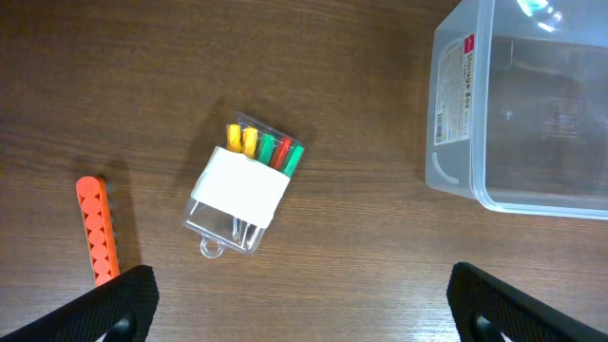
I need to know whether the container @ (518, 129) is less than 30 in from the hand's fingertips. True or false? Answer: True.
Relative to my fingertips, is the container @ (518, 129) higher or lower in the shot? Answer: Higher.
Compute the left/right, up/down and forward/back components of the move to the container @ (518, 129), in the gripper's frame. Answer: 8.7 in to the right; 1.1 in down; 9.2 in forward.
